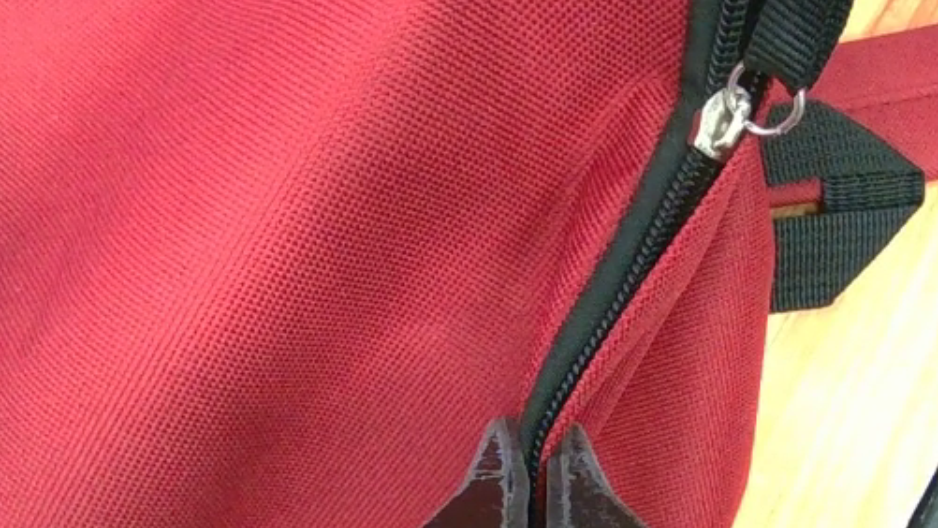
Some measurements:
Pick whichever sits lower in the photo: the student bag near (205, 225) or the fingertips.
the fingertips

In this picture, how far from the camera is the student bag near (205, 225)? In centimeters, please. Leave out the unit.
13.3

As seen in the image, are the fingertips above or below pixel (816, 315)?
below

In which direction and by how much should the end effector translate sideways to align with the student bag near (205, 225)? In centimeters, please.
left 5.5

